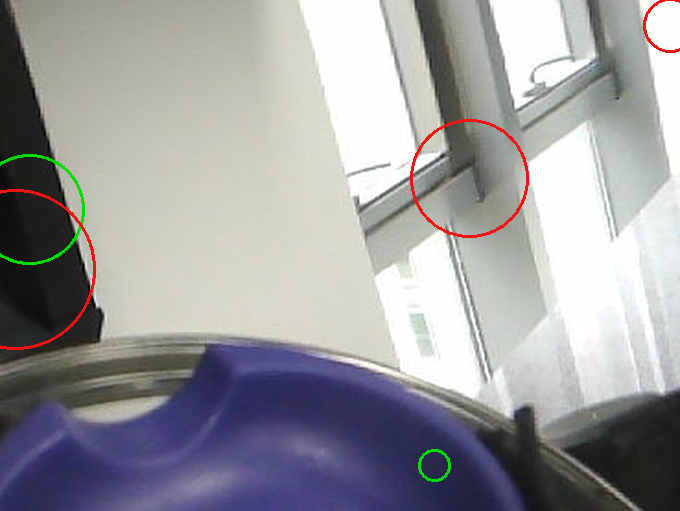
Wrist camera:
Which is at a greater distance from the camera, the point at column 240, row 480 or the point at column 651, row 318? the point at column 651, row 318
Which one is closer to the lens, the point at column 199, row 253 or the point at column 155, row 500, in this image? the point at column 155, row 500
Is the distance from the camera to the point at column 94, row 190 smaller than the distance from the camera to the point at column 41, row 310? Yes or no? no
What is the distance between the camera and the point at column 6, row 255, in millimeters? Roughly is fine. about 494 millimetres
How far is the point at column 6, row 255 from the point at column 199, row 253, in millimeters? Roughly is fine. about 217 millimetres
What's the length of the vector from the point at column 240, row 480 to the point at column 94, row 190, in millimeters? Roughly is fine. about 552 millimetres
